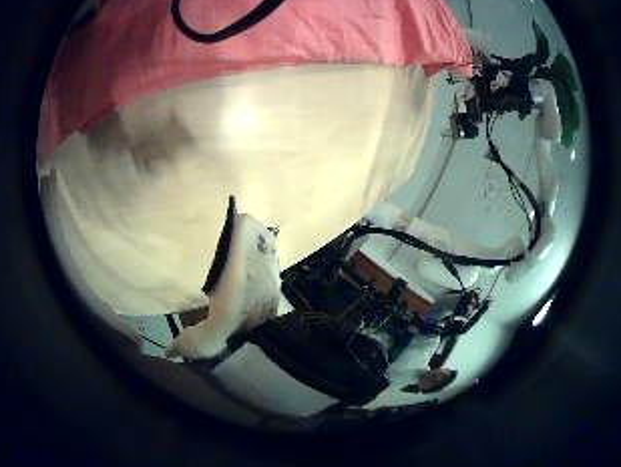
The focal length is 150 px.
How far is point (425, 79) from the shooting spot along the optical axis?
0.646ft

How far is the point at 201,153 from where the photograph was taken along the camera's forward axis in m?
0.083

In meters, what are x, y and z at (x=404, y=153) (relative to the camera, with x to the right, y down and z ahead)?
(0.301, -0.215, 0.379)

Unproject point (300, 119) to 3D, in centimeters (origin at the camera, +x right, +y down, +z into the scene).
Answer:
(-1.0, -9.7, 10.7)

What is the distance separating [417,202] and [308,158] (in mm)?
1356

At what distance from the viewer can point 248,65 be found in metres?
0.048

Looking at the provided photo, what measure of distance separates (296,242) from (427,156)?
118.9cm

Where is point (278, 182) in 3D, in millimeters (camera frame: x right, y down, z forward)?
(-33, -49, 146)

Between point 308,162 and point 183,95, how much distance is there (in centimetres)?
13.1

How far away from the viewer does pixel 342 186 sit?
0.237 m

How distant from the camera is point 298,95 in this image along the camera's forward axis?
3.45 inches

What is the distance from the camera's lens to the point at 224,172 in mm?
104

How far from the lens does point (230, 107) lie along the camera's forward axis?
6.9 cm

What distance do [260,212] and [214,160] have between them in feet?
0.253

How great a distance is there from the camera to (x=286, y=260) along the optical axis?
285mm

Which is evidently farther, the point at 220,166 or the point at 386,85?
the point at 386,85

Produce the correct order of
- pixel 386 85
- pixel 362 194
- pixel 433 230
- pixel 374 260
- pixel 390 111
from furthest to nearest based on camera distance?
pixel 374 260, pixel 433 230, pixel 362 194, pixel 390 111, pixel 386 85

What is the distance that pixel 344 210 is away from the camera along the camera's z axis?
1.000 feet

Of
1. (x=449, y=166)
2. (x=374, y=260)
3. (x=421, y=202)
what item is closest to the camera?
(x=449, y=166)

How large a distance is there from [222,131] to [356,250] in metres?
1.807

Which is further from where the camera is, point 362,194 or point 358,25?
point 362,194

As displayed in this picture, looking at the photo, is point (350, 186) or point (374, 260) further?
point (374, 260)

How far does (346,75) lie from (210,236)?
0.722 ft
